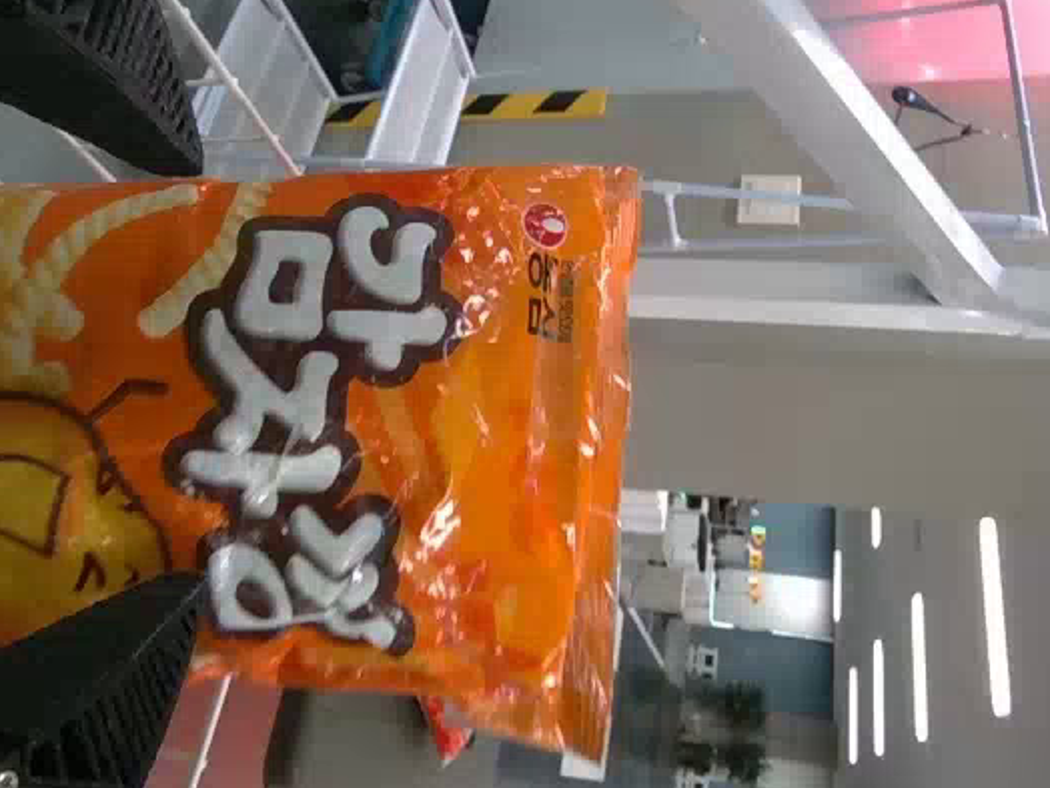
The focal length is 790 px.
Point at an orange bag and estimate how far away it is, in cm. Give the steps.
Location: (337, 394)
Edges: (230, 671), (254, 186)
Span in pixels = sqrt((254 - 230)^2 + (671 - 186)^2) = 486 px
Actual span ≈ 13.1 cm
Distance = focal length * actual span / span in pixels = 790 * 13.1 / 486 = 21.3 cm
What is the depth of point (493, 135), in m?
1.883
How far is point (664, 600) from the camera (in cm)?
720.4
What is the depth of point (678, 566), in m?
7.225
